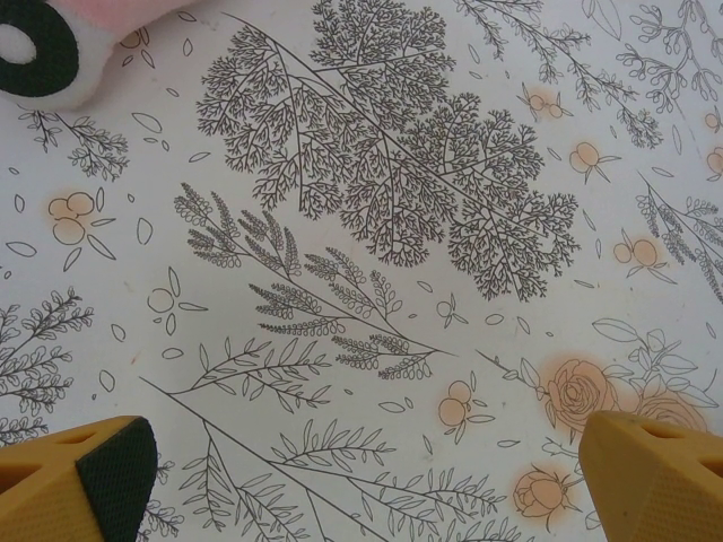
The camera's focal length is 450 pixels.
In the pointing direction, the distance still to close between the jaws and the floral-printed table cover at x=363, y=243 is 0.082 m.
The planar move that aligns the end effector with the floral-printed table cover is 0.000 m left and 0.011 m up.
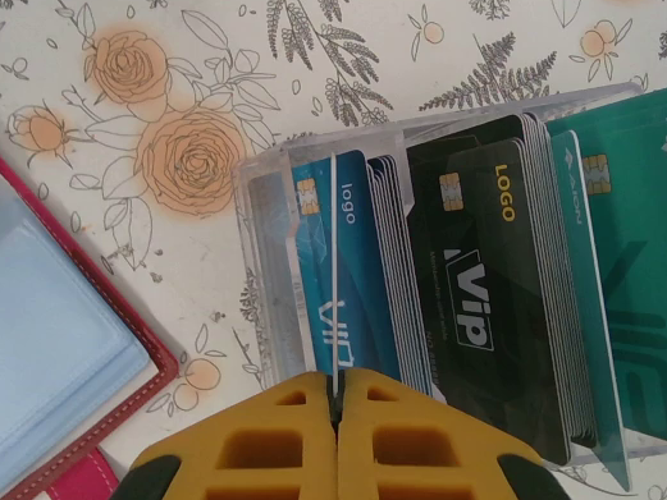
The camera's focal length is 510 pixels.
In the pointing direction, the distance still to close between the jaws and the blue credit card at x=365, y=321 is 0.045 m.
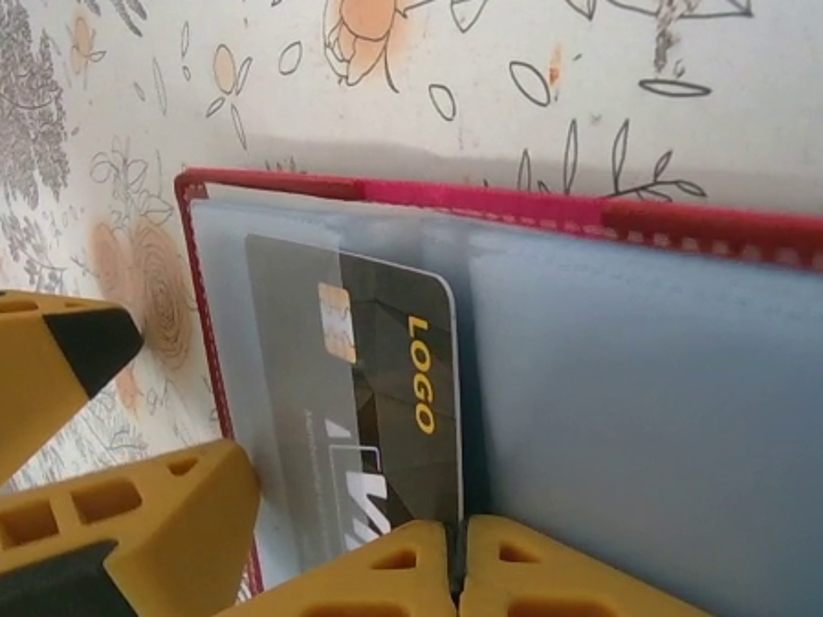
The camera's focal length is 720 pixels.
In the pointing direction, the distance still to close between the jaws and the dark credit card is 0.020 m.
